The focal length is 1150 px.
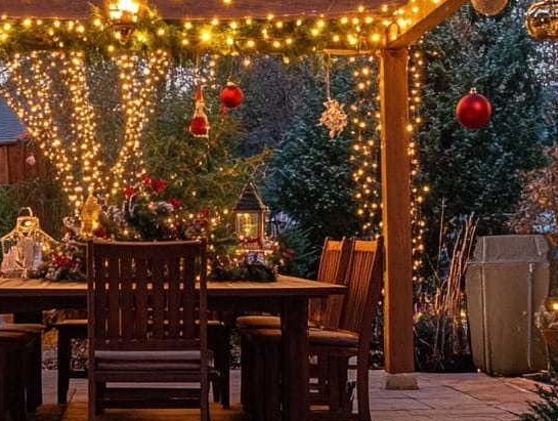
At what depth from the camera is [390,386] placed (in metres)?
7.81

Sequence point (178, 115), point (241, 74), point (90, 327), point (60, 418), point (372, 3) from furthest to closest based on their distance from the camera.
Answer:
point (241, 74) → point (178, 115) → point (372, 3) → point (60, 418) → point (90, 327)

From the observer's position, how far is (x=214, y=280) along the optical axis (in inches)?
226

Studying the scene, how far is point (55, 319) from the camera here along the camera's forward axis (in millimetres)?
8916

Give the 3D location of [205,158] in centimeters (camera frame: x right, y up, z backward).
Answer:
(-70, 50, -1087)

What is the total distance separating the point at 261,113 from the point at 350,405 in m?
12.2

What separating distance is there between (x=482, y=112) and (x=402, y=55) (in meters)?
1.73

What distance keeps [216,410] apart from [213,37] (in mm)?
2492

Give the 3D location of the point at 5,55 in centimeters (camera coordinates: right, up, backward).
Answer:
(-188, 106, -771)

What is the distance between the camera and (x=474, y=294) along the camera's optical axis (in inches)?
350

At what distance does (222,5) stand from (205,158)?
3671 millimetres

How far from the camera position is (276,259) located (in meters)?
6.04

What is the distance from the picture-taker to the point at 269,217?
11.4 m

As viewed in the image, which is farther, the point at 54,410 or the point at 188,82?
the point at 188,82

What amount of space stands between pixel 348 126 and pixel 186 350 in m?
6.10

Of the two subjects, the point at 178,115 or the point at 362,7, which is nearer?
the point at 362,7

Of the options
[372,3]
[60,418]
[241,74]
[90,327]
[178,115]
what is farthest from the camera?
[241,74]

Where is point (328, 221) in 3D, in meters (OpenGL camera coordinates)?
(0.45, -0.10, -10.82)

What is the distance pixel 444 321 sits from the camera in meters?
9.38

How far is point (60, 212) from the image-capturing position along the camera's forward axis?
468 inches

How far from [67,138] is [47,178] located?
1.44m

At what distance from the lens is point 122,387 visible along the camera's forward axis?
23.3 feet

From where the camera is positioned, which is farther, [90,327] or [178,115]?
[178,115]
